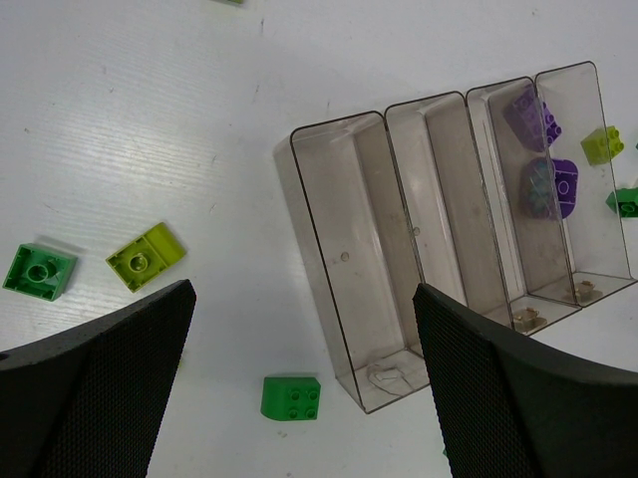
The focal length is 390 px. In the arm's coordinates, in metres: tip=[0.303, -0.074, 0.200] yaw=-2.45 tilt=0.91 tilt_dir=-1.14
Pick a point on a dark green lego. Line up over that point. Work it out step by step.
Dark green lego: at (289, 397)
Where the gripper would land: (240, 258)
Error right in the image: about 0.039 m
Error up in the image: about -0.117 m
Image right, in the arm's axes = (cos(yaw), sin(yaw)) = (cos(-2.45), sin(-2.45)) = (-0.770, -0.638)
Image up, in the arm's axes = (-sin(yaw), cos(yaw)) = (0.638, -0.770)
Move = error right * image right + error up * image up = 0.039 * (-0.770, -0.638) + (-0.117) * (0.638, -0.770) = (-0.105, 0.065) m
New position = tip + move = (0.303, -0.074) + (-0.105, 0.065) = (0.198, -0.009) m
Length of the move = sqrt((-0.105)^2 + 0.065^2) = 0.123 m
Lined up before moving (within 0.02 m)? 0.123 >= 0.02, so no
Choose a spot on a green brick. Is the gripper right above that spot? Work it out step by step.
Green brick: at (141, 261)
Where the gripper would land: (240, 258)
Error right in the image: about -0.077 m
Error up in the image: about -0.002 m
Image right, in the arm's axes = (cos(yaw), sin(yaw)) = (cos(-2.45), sin(-2.45)) = (-0.770, -0.638)
Image up, in the arm's axes = (-sin(yaw), cos(yaw)) = (0.638, -0.770)
Move = error right * image right + error up * image up = -0.077 * (-0.770, -0.638) + (-0.002) * (0.638, -0.770) = (0.058, 0.051) m
New position = tip + move = (0.303, -0.074) + (0.058, 0.051) = (0.361, -0.023) m
Length of the move = sqrt(0.058^2 + 0.051^2) = 0.077 m
Lined up (within 0.02 m)? 0.077 >= 0.02, so no
